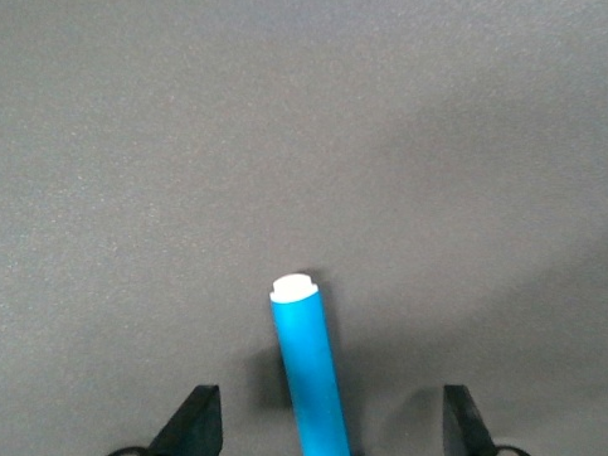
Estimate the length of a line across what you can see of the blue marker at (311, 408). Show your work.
Actual size ≈ 1.6 cm
Endpoints: (293, 412), (341, 403)
Size in the image = √((341 - 293)² + (412 - 403)²) = 49 px
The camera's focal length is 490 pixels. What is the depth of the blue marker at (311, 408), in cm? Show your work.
Depth = focal length · actual size / size in the image = 490 · 1.6 / 49 = 16.0 cm
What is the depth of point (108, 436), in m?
0.169
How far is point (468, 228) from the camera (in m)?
0.158
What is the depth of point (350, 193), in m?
0.156
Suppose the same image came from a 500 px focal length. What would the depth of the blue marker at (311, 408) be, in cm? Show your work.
Depth = focal length · actual size / size in the image = 500 · 1.6 / 49 = 16.3 cm
